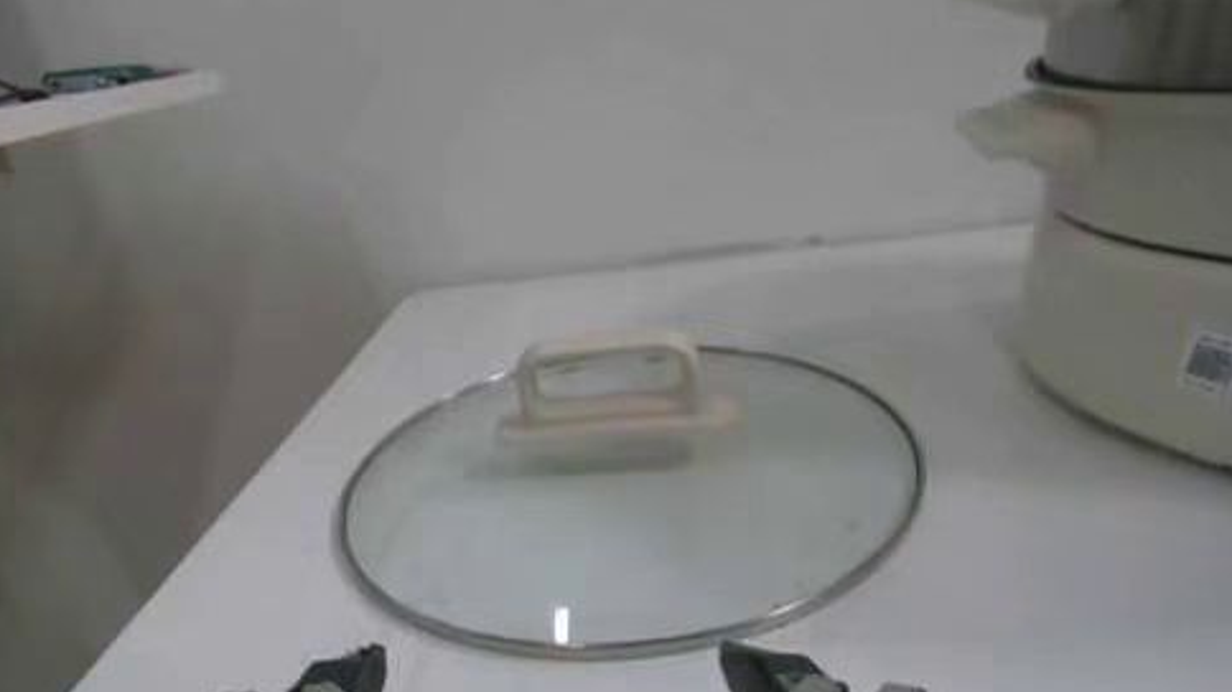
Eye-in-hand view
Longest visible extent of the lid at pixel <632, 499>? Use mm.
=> 276
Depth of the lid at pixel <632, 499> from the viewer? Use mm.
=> 393
